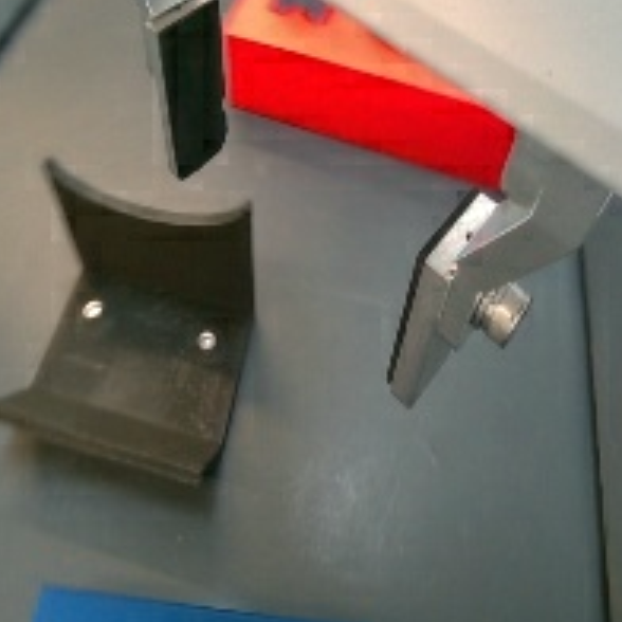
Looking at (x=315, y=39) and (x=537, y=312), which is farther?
(x=315, y=39)

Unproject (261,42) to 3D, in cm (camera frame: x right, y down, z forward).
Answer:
(-3.7, -14.9, 37.2)

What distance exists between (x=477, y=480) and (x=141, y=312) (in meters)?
0.215

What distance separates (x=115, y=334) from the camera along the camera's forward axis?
300 millimetres

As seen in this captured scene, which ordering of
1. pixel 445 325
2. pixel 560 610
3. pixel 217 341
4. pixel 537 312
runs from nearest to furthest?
pixel 445 325
pixel 560 610
pixel 217 341
pixel 537 312

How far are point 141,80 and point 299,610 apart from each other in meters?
0.350

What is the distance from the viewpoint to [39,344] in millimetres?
302

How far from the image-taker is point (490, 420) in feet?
0.981

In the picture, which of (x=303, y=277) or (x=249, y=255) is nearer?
(x=249, y=255)

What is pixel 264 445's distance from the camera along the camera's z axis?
282 mm

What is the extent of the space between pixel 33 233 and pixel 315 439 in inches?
9.12

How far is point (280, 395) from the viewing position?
0.298 meters

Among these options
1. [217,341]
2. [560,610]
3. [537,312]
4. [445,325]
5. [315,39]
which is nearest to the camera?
[445,325]

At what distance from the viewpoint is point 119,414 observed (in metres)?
0.277

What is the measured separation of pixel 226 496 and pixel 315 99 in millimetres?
237

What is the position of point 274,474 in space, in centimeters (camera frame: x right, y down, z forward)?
(-2.1, 6.9, 27.5)

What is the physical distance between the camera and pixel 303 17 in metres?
0.387

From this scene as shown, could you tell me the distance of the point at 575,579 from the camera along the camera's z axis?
0.856 ft

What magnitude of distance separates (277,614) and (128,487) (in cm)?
9.7

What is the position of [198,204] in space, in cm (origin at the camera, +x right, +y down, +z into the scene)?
(-8.4, -5.9, 36.4)

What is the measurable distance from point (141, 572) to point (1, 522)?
0.270ft

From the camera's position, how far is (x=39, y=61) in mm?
430

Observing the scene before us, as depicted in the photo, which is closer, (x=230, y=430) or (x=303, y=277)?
(x=230, y=430)
